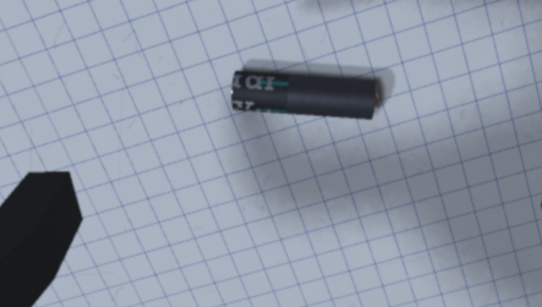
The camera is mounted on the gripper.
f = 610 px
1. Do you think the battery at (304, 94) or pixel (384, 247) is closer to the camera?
The battery at (304, 94)
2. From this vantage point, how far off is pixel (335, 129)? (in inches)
9.0in
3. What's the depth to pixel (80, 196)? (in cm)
25.0cm
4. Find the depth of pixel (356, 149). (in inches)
9.1in
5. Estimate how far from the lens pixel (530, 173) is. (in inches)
8.9in
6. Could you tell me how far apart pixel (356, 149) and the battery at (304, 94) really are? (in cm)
3.5cm
